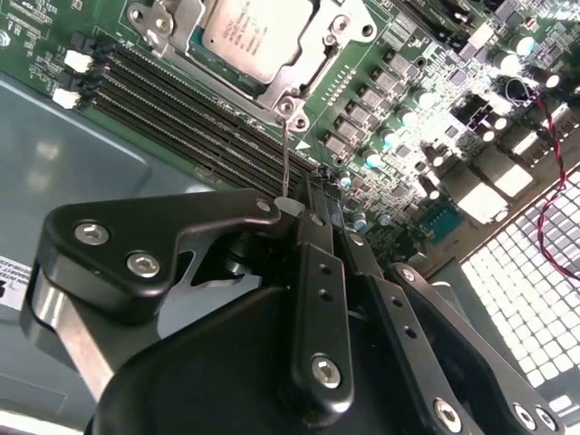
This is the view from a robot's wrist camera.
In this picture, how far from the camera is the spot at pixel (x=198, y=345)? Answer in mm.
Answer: Close to 65 mm.
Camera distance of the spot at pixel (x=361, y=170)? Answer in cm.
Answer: 21.4 cm, roughly.
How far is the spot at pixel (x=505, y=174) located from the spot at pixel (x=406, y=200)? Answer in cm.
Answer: About 5.7 cm, straight-line.
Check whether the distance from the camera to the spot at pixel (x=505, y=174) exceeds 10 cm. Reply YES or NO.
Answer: YES
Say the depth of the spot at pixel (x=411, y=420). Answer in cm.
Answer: The depth is 6.3 cm.
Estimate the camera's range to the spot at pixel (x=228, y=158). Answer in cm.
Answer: I'd estimate 20.7 cm.
